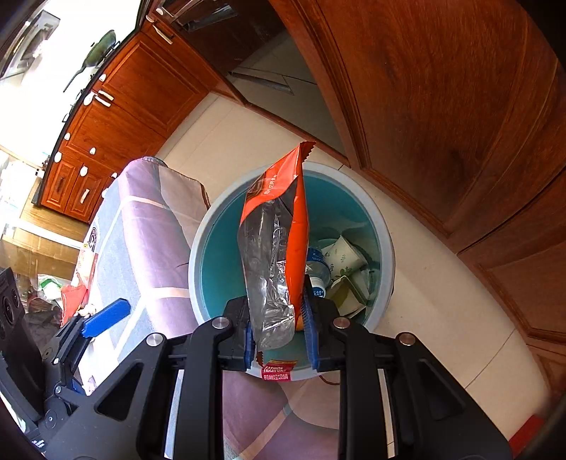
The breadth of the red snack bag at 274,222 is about 2.8 centimeters.
